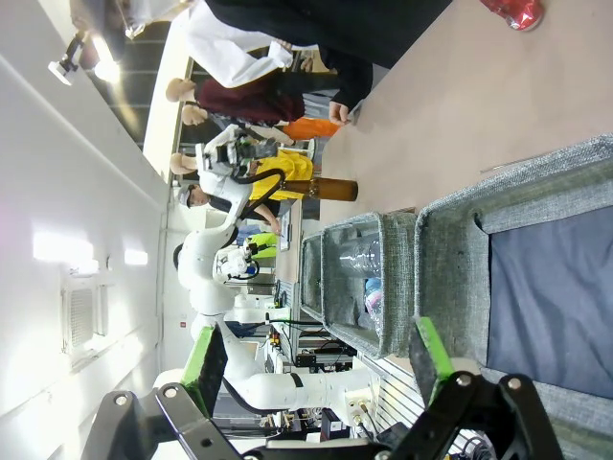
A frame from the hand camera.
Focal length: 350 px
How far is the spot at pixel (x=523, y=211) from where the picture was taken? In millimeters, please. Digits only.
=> 317
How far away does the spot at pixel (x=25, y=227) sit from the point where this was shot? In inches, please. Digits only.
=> 68.3
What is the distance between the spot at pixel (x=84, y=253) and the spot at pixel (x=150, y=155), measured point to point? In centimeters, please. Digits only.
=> 313.2
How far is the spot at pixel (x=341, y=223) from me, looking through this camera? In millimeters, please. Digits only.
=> 630
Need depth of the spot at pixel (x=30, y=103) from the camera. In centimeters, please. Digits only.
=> 162.5
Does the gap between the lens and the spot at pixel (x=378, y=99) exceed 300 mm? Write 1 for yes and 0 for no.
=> 1
